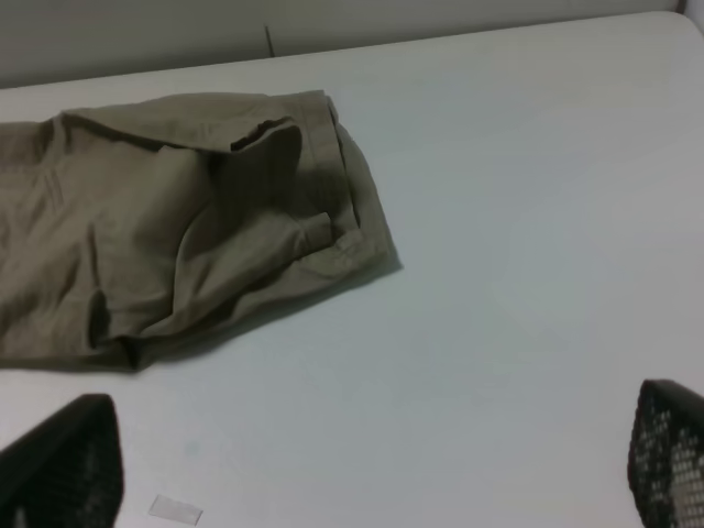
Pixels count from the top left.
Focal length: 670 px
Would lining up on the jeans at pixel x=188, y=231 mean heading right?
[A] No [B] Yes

A

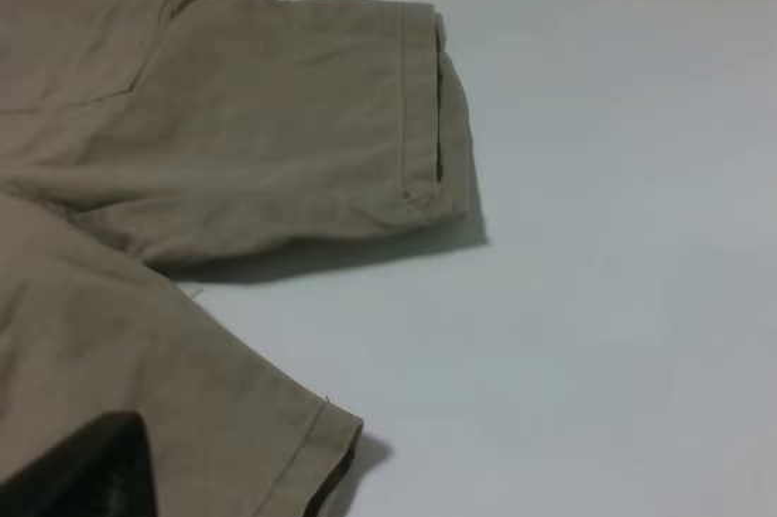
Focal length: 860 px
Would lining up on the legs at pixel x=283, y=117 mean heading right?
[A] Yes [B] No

B

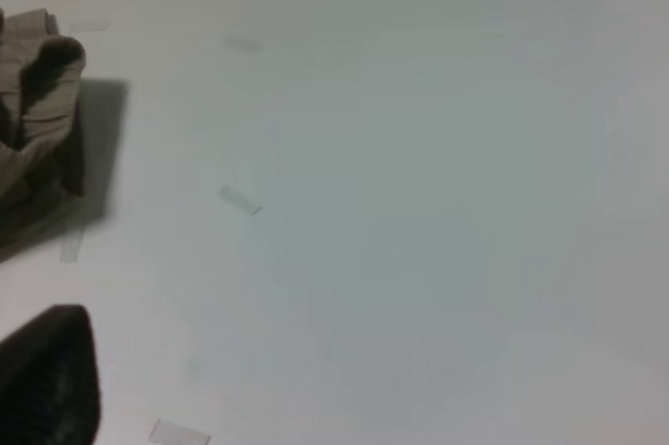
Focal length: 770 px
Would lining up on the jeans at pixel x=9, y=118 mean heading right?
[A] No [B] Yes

A

